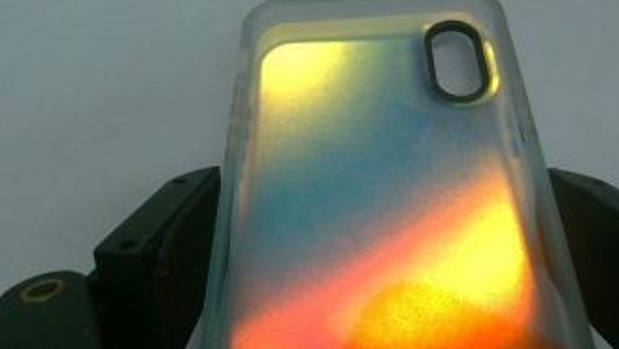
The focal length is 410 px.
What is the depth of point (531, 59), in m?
0.126
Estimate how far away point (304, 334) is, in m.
0.078
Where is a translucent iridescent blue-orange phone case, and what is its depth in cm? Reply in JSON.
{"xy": [391, 304], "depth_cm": 7.9}
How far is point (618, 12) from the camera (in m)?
0.133
